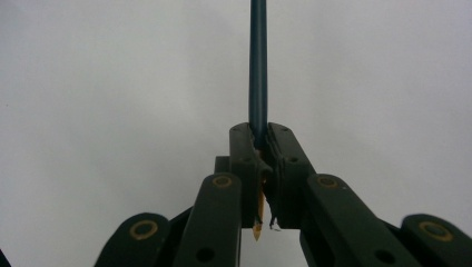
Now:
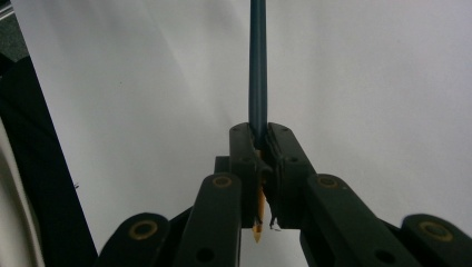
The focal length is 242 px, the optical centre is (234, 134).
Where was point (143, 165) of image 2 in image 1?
[43, 176]
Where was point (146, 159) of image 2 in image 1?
[45, 170]
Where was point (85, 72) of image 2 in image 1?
out of view
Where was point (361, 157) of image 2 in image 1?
[232, 117]
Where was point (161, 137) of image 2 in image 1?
[55, 146]
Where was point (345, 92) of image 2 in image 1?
[208, 65]
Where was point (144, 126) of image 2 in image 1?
[37, 141]
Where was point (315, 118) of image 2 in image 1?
[187, 94]
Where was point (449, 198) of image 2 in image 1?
[309, 132]
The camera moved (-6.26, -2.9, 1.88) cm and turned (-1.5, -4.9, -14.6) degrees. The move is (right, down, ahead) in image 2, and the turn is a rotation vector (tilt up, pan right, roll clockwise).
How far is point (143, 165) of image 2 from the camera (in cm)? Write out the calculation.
Match in image 1: (43, 176)
Lens distortion: small
Without the rotation = (43, 176) rotated by (1.5, 4.9, 14.6) degrees = (71, 123)
Shift in x = 71 - 143 = -72 px
Pixels from centre = 71 - 234 = -163 px
Depth = (focal length · move right - pixels from centre · move ahead) / shift = (242 · (-6.26) - (-163) · 1.88) / (-72) = (-1514.92 - (-306.44)) / (-72) = -1208.48 / (-72) = 16.8 cm
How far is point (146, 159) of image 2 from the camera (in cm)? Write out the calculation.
Match in image 1: (45, 170)
Lens distortion: small
Without the rotation = (45, 170) rotated by (1.5, 4.9, 14.6) degrees = (74, 118)
Shift in x = 74 - 146 = -72 px
Pixels from centre = 74 - 234 = -160 px
Depth = (focal length · move right - pixels from centre · move ahead) / shift = (242 · (-6.26) - (-160) · 1.88) / (-72) = (-1514.92 - (-300.8)) / (-72) = -1214.12 / (-72) = 16.9 cm
